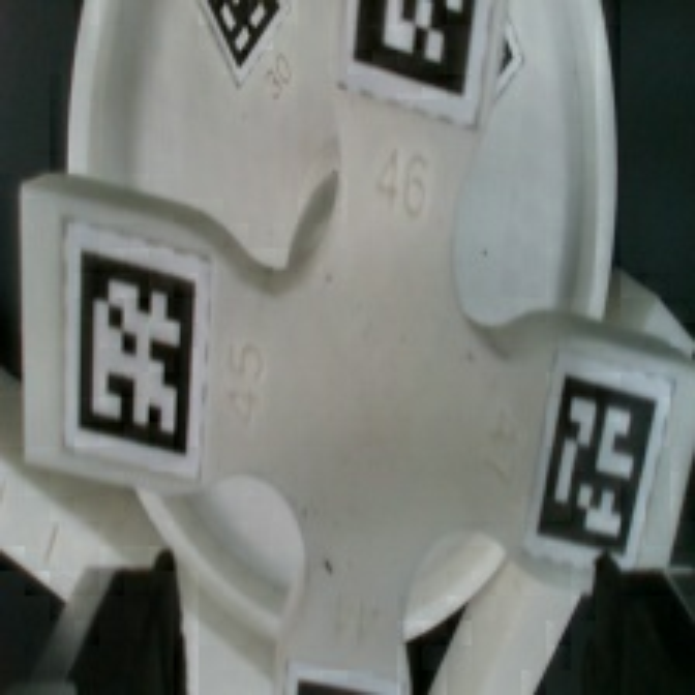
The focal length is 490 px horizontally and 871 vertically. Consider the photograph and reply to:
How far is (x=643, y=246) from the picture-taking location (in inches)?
8.31

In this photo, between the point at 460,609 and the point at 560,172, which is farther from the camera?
the point at 460,609

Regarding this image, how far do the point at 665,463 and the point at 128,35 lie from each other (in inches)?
6.93

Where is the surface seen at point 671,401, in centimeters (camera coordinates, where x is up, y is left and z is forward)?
(-0.7, -6.2, 9.5)

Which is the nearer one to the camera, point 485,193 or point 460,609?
point 485,193

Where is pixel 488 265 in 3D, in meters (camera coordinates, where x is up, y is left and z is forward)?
(0.018, -0.057, 0.204)

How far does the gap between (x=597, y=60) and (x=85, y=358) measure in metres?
0.18

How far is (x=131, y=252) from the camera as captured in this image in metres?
0.09

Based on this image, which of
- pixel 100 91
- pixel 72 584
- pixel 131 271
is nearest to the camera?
pixel 131 271

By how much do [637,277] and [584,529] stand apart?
141mm

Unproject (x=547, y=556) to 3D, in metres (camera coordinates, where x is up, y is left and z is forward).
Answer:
(-0.025, -0.040, 0.100)

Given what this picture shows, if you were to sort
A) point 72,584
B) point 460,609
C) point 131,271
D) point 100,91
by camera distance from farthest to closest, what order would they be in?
1. point 460,609
2. point 72,584
3. point 100,91
4. point 131,271

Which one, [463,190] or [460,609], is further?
[460,609]

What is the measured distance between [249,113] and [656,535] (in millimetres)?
151

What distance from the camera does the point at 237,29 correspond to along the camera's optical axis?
0.593 ft

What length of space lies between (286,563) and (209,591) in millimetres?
34

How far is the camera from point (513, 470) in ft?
0.32

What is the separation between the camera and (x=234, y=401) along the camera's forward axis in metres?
0.09

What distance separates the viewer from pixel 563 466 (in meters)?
0.10

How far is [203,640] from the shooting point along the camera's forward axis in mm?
203

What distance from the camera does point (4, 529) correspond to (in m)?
0.19

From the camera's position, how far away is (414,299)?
0.09 meters

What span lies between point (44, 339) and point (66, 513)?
12.0cm
